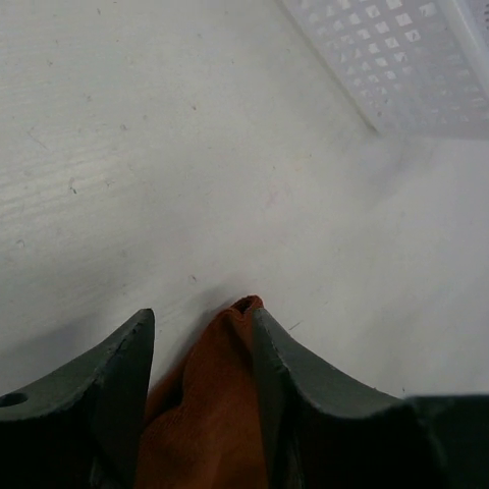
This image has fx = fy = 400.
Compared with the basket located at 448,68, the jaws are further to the left in the image.
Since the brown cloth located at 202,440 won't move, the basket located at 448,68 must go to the left in the image to meet it.
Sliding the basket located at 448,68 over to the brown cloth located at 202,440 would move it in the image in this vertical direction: down.
